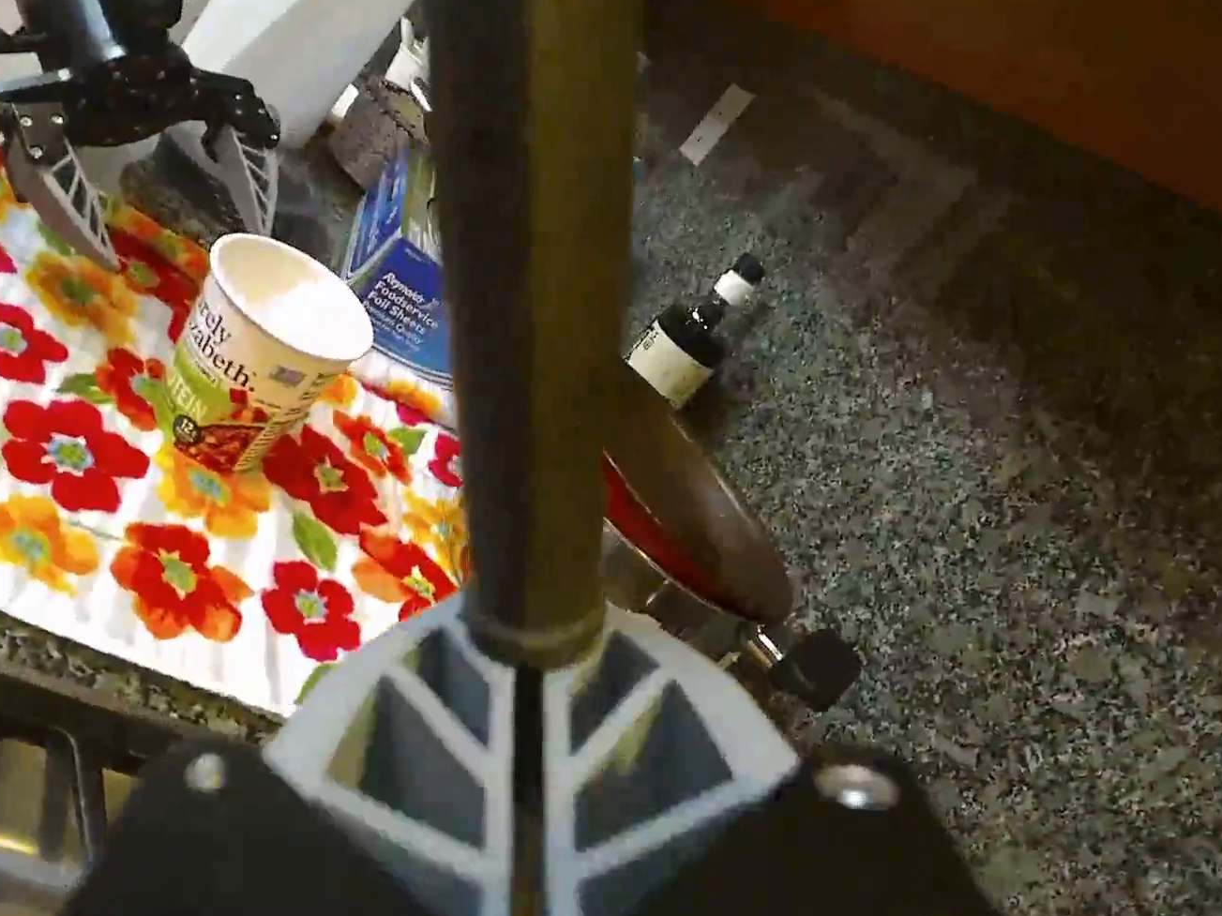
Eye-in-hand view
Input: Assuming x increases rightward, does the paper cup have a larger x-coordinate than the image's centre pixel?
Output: no
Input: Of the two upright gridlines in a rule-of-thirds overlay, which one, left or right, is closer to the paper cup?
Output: left
